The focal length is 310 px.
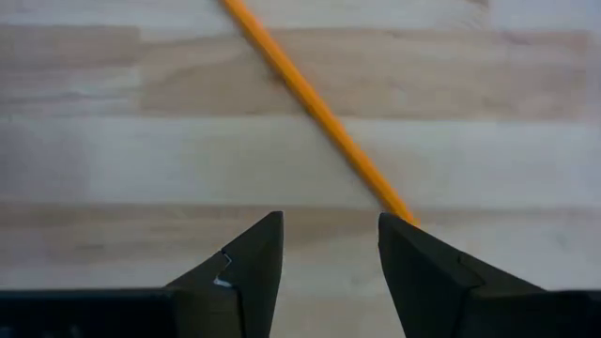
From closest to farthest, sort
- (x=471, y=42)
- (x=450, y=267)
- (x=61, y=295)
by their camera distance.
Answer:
(x=61, y=295)
(x=450, y=267)
(x=471, y=42)

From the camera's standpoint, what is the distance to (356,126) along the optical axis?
15.1 cm

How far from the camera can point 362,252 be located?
0.527 feet

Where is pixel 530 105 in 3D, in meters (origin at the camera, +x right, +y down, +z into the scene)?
(0.112, -0.033, 0.149)

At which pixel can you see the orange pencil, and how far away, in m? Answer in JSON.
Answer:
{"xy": [310, 98], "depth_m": 0.147}

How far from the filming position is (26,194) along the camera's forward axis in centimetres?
15.8

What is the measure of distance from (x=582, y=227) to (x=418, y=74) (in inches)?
4.62

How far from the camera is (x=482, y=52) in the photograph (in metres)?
0.146

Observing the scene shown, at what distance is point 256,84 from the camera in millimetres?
151

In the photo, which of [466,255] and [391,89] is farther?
[391,89]

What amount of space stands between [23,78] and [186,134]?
0.086m

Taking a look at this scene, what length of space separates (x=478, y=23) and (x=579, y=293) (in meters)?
0.147

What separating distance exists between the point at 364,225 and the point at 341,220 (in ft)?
0.041

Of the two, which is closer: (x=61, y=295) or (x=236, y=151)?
(x=61, y=295)

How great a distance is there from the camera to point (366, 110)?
0.493 ft

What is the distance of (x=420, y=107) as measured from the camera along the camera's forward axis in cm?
15.0

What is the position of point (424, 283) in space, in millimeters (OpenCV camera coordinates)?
(29, 26, 72)

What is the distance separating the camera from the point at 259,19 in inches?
5.75
